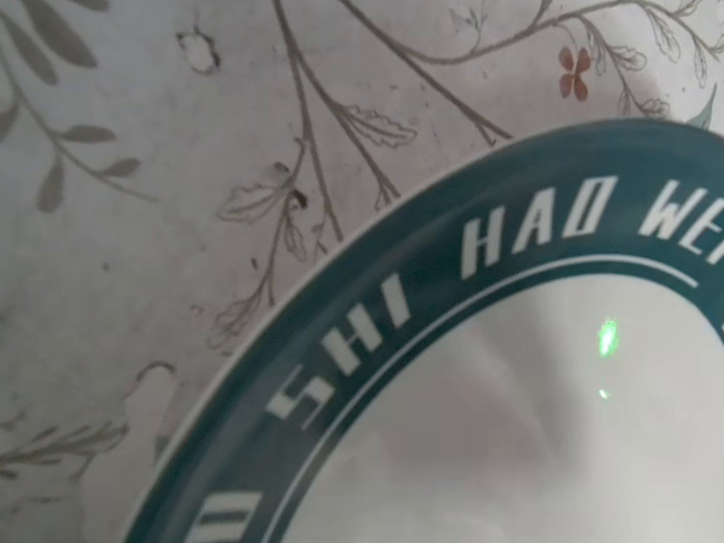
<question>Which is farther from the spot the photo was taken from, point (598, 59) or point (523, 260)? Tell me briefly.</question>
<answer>Probably point (598, 59).</answer>
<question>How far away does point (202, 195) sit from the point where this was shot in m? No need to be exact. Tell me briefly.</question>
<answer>0.09 metres or so.</answer>
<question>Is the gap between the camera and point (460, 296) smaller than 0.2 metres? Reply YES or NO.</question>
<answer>YES.</answer>
